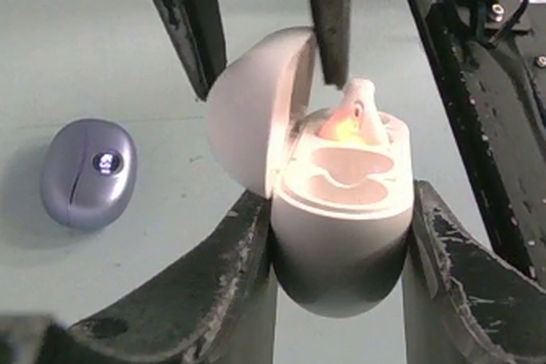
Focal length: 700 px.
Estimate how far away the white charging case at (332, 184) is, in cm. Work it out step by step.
Actual span ≈ 4.9 cm
Endpoints: (258, 43), (389, 291)
Span in the image = √((389 - 258)² + (291 - 43)²) = 280 px
Depth = focal length · actual span / span in the image = 700 · 4.9 / 280 = 12.3 cm
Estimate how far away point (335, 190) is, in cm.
11.5
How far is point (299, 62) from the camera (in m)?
0.128
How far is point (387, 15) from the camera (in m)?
0.553
